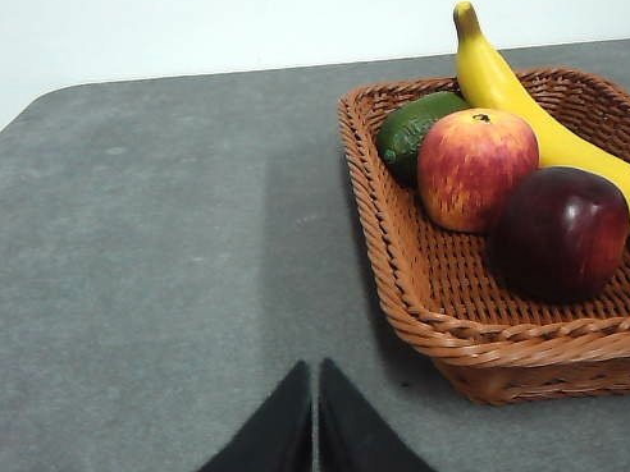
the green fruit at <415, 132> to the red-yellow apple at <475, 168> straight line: 72 mm
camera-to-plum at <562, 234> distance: 266 mm
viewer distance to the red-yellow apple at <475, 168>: 318 mm
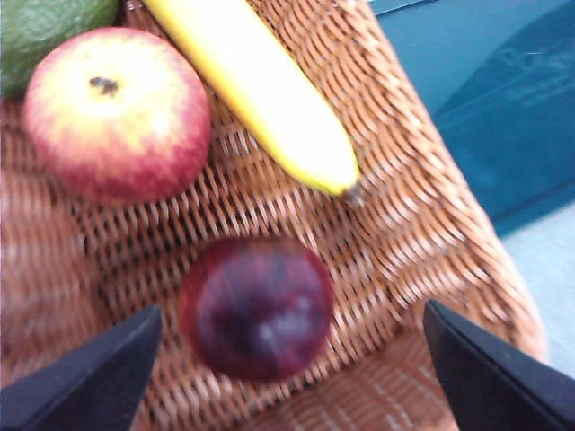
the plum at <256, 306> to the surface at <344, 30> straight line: 135 mm
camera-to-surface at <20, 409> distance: 72 mm
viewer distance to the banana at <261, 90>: 186 mm
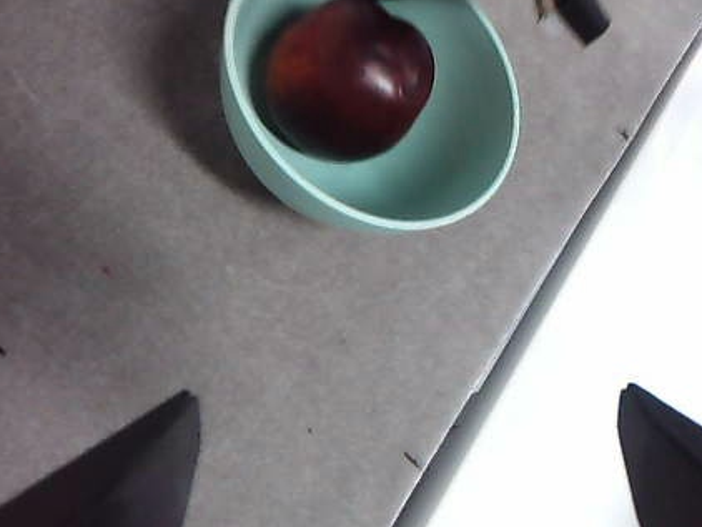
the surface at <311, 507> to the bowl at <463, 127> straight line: 166 mm
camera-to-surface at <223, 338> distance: 296 mm
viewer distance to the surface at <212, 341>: 294 mm
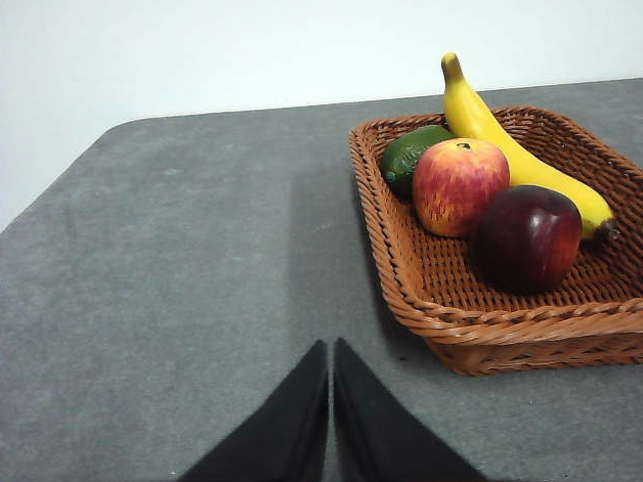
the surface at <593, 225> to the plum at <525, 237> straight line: 75 mm
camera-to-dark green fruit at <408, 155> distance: 381 mm
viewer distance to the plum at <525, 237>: 263 mm
